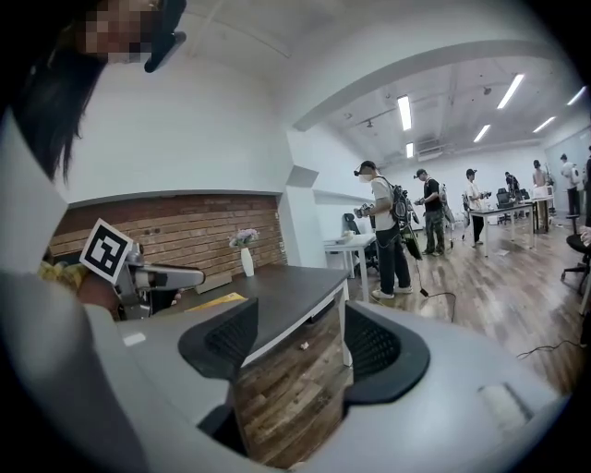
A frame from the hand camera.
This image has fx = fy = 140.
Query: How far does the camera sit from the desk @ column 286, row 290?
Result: 64.7 cm, roughly.
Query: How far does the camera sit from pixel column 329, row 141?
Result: 229.3 cm, roughly.
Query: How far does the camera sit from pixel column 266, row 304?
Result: 53.7 cm, roughly.
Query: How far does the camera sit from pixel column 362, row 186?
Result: 323.0 cm, roughly.
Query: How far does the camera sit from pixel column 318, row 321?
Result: 137.3 cm, roughly.
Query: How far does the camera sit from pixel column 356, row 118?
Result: 226.0 cm, roughly.
